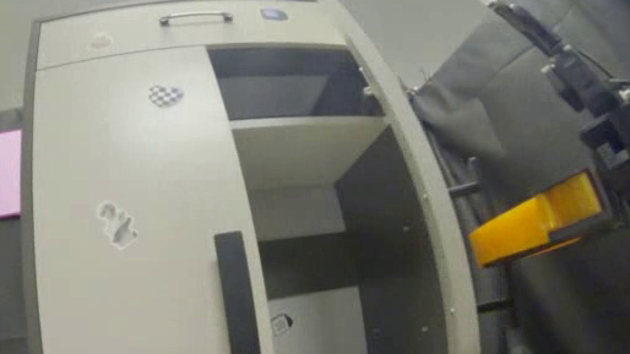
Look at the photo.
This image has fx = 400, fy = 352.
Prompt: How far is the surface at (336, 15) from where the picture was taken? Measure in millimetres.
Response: 699mm.

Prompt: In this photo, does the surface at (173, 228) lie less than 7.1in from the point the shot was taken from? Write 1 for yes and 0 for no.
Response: 0

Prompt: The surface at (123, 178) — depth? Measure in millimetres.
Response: 455mm.

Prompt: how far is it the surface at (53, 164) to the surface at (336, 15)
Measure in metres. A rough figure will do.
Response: 0.58m.

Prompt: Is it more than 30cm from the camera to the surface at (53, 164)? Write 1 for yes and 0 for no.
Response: 1

